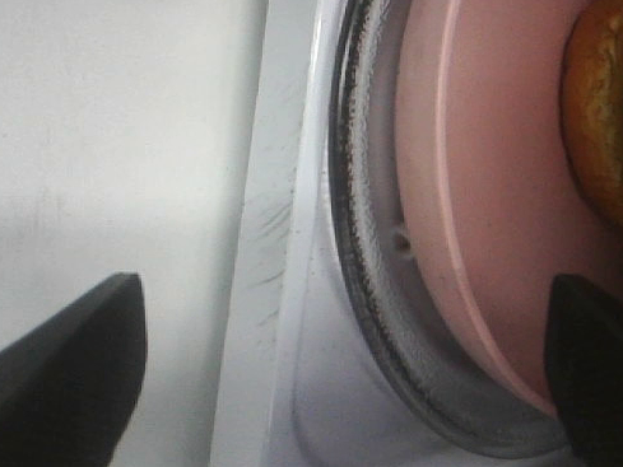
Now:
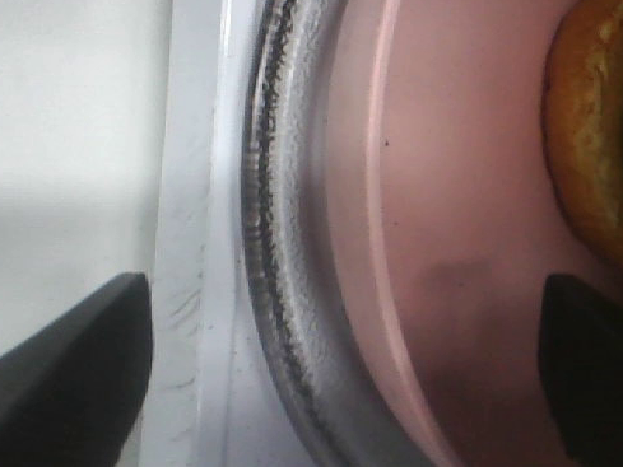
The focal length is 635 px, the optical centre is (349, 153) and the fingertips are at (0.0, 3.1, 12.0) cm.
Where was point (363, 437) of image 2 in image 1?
[407, 330]
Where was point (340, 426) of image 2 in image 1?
[391, 321]
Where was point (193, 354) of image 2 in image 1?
[282, 253]
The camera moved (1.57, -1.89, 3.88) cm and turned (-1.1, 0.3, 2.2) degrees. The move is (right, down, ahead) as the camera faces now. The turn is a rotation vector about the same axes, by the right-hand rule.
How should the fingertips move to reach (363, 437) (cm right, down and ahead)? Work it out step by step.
In image 1: (407, 330)
Lens distortion: small
Corrected for the turn = (407, 330) rotated by (1.1, -0.3, -2.2) degrees = (410, 315)
Parallax in y = 315 − 437 = -122 px
Pixels from centre = 315 − 153 = 162 px
Depth = (focal length × move down − pixels from centre × move ahead) ÷ parallax = (635 × (-1.89) − 162 × 3.88) ÷ (-122) = (-1200.15 − 628.56) ÷ (-122) = -1828.71 ÷ (-122) = 15.0 cm
Right of the camera = (x − centre x) × depth ÷ focal length = (363 − 349) × 15.0 ÷ 635 = 0.3 cm
Down from the camera = (y − centre y) × depth ÷ focal length = (437 − 153) × 15.0 ÷ 635 = 6.7 cm
From the fingertips = (right, down, depth) − fingertips = (0.3, 6.7, 15.0) − (0.0, 3.1, 12.0) = (0.3, 3.6, 3.0) cm
If I closed now, would that point be between the fingertips? no
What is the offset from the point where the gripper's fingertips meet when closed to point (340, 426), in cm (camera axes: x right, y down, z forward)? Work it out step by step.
In image 1: (391, 321)
Lens distortion: small
Corrected for the turn = (391, 321) rotated by (1.1, -0.3, -2.2) degrees = (394, 306)
Parallax in y = 306 − 426 = -120 px
Pixels from centre = 306 − 153 = 153 px
Depth = (focal length × move down − pixels from centre × move ahead) ÷ parallax = (635 × (-1.89) − 153 × 3.88) ÷ (-120) = (-1200.15 − 593.64) ÷ (-120) = -1793.79 ÷ (-120) = 14.9 cm
Right of the camera = (x − centre x) × depth ÷ focal length = (340 − 349) × 14.9 ÷ 635 = -0.2 cm
Down from the camera = (y − centre y) × depth ÷ focal length = (426 − 153) × 14.9 ÷ 635 = 6.4 cm
From the fingertips = (right, down, depth) − fingertips = (-0.2, 6.4, 14.9) − (0.0, 3.1, 12.0) = (-0.2, 3.3, 2.9) cm
If I closed now, would that point be between the fingertips? no
